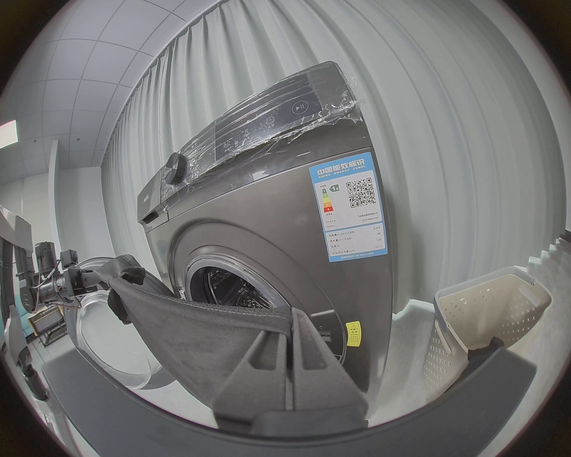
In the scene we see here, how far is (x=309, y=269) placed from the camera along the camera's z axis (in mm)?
201

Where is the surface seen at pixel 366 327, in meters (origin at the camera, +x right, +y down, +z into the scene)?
(0.117, 0.145, 0.187)

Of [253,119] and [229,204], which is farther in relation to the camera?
[229,204]

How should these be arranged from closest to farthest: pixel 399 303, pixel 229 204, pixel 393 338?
pixel 229 204 → pixel 393 338 → pixel 399 303

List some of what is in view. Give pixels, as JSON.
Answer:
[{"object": "basket", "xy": [493, 309]}]

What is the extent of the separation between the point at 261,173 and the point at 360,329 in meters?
0.261

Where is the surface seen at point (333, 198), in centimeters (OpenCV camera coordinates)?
(5.2, -3.4, 16.8)

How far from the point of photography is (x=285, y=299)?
0.234 m

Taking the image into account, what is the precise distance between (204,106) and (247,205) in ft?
3.652

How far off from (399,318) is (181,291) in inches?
38.02

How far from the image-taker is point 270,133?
0.168 m

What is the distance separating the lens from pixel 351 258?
17.6 cm

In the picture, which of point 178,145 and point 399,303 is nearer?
point 399,303

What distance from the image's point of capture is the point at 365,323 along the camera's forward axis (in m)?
0.187

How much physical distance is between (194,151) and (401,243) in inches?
31.70

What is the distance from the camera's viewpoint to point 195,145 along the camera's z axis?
231mm

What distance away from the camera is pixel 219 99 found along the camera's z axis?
2.510 feet

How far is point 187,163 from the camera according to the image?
23.7 cm
